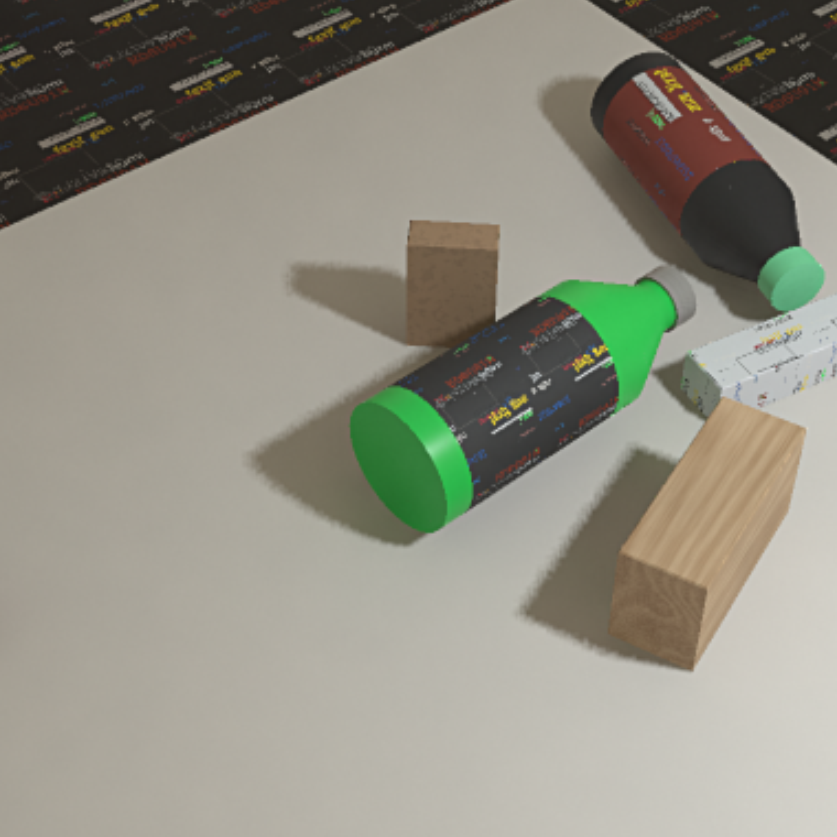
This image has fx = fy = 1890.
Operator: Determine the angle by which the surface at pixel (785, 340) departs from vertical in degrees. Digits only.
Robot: 90
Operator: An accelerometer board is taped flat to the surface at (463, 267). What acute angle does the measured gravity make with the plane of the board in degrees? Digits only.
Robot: 0
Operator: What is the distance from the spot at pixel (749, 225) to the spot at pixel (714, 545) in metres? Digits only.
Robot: 0.222
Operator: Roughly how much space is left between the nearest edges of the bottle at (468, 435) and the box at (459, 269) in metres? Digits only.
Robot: 0.019
